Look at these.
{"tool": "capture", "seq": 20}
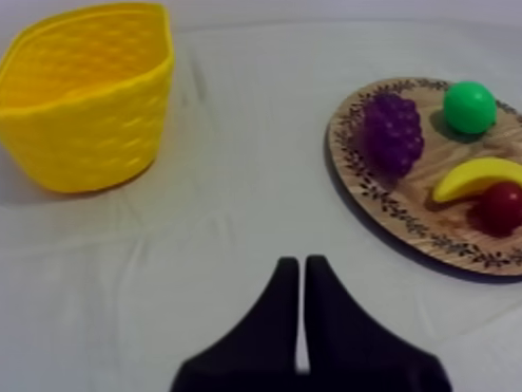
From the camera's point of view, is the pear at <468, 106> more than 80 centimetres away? no
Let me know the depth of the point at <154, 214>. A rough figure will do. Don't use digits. thirty-nine centimetres
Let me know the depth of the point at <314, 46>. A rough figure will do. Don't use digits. sixty-three centimetres
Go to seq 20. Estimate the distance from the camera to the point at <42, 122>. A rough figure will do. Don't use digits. thirty-one centimetres
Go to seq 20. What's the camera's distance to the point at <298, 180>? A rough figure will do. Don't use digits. forty-two centimetres
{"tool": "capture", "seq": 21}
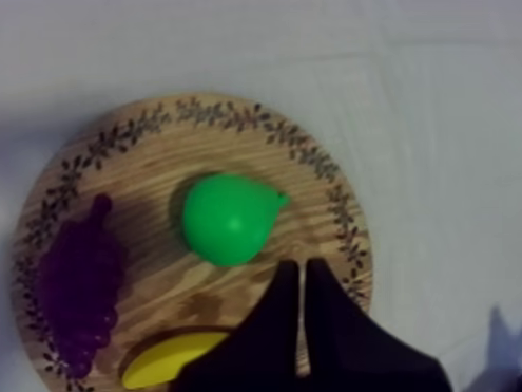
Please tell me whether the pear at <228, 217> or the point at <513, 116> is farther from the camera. the point at <513, 116>
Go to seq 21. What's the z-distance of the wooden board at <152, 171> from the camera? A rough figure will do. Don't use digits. thirty-three centimetres
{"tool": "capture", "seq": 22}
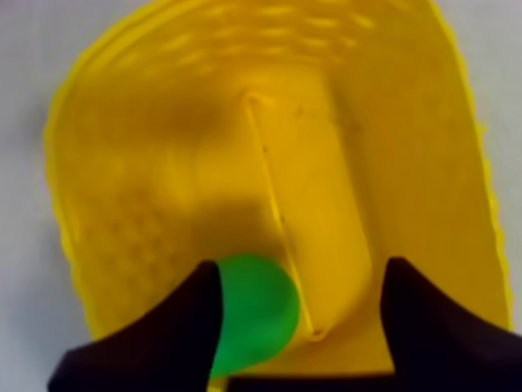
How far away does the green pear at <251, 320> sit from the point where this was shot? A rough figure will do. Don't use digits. twenty centimetres
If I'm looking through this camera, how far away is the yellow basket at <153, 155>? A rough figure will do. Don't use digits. twenty-three centimetres
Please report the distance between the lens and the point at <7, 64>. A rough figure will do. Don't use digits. twenty-eight centimetres
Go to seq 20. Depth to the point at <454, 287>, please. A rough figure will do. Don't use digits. thirty-two centimetres
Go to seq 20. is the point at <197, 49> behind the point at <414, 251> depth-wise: yes
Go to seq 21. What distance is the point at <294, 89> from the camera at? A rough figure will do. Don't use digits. thirty-eight centimetres
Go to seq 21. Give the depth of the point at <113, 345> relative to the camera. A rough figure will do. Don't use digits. thirty-two centimetres
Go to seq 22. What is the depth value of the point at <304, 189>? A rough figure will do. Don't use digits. twenty-five centimetres
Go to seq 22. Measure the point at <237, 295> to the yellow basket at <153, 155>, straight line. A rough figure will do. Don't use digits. nine centimetres
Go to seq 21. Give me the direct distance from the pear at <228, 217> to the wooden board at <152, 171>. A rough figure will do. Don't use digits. nine centimetres
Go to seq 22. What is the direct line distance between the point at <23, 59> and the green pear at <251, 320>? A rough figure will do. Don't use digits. twenty-seven centimetres
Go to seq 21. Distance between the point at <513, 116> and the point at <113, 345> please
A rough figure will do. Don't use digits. fifty-five centimetres
